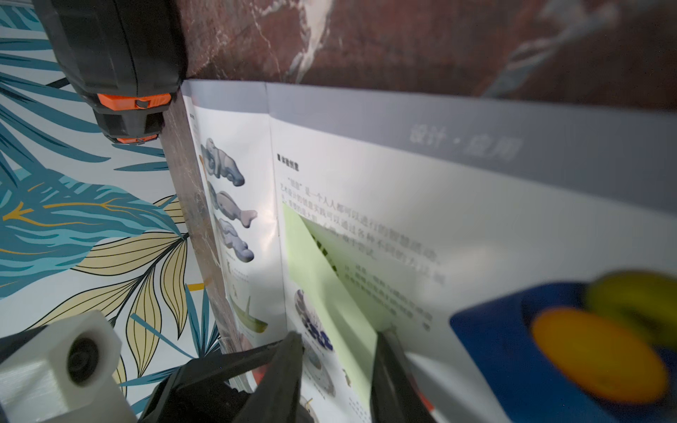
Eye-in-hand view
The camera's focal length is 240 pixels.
1. depth check: pixel column 394, row 28 vs pixel column 220, row 44, which is farther
pixel column 220, row 44
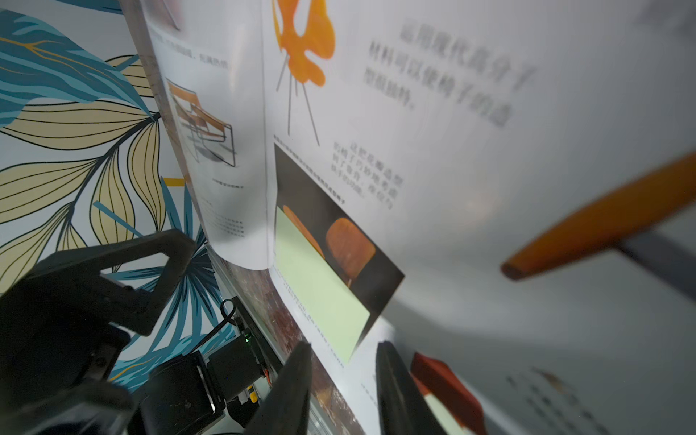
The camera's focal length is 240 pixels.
2. depth check: pixel column 213, row 319 vs pixel column 182, row 137, which is farther
pixel column 213, row 319
